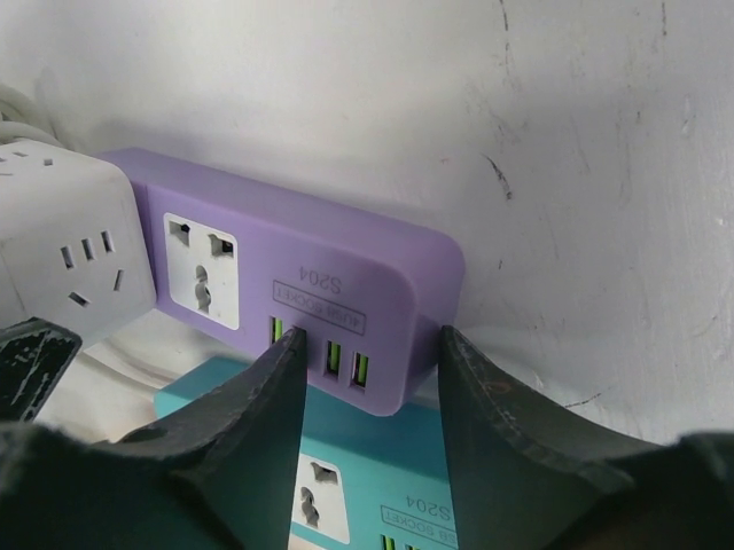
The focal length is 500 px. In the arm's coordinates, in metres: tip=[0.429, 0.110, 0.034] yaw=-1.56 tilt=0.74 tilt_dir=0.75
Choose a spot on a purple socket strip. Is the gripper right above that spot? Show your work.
Purple socket strip: pixel (293, 269)
Spot straight below the gripper: (369, 333)
Offset right in the image ≈ -0.016 m
Offset up in the image ≈ 0.022 m
Image right, in the arm's axes = (cos(yaw), sin(yaw)) = (cos(-1.56), sin(-1.56)) = (0.011, -1.000)
Image up, in the arm's axes = (-sin(yaw), cos(yaw)) = (1.000, 0.011)
Move = offset right · image right + offset up · image up = -0.016 · (0.011, -1.000) + 0.022 · (1.000, 0.011) = (0.022, 0.016) m
Goal = tip + move = (0.429, 0.110) + (0.022, 0.016) = (0.451, 0.126) m
Length of the move = √(0.022² + 0.016²) = 0.027 m
Lined up (within 0.02 m)? 0.027 ≥ 0.02, so no
